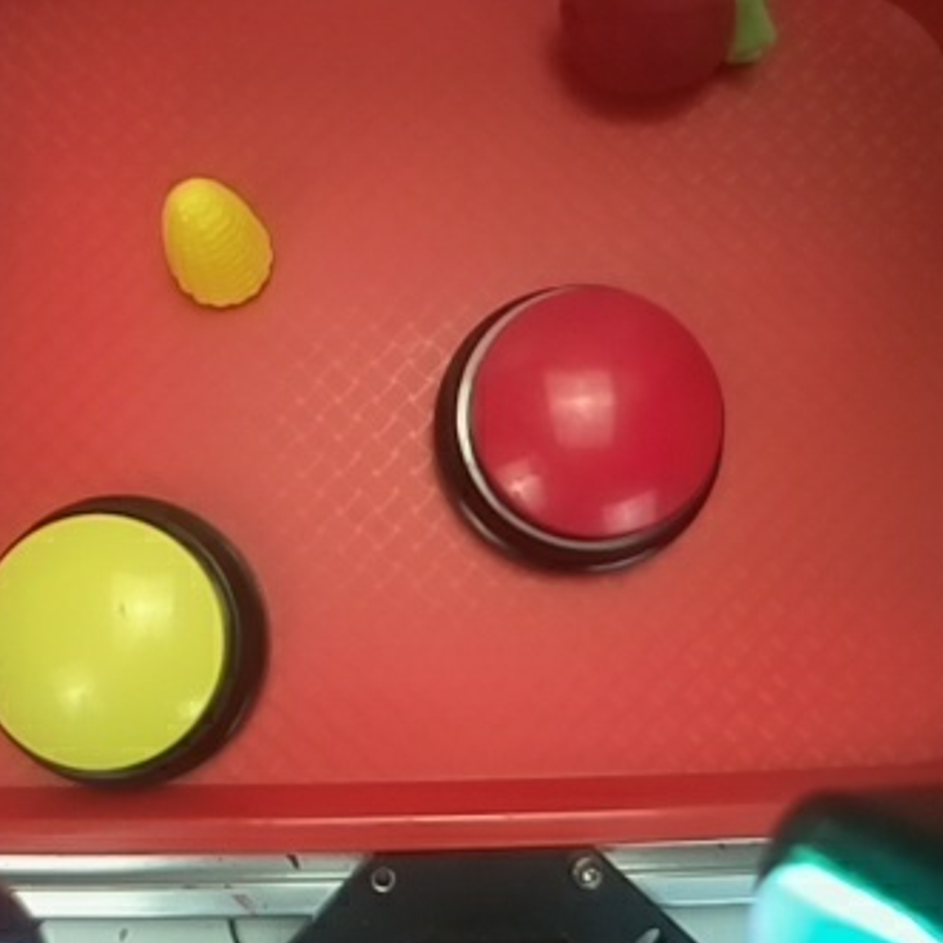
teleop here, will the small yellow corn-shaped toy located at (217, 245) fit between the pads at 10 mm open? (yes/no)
No.
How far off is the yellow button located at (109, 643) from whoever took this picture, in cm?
Depth: 25.1 cm.
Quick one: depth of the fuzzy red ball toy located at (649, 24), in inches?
Looks like 10.9 in.
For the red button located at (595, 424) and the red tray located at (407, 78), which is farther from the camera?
Looks like the red tray.
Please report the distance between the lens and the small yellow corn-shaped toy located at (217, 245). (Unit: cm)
Its depth is about 26.7 cm.
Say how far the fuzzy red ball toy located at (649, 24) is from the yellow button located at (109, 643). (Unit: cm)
Looks like 24.4 cm.
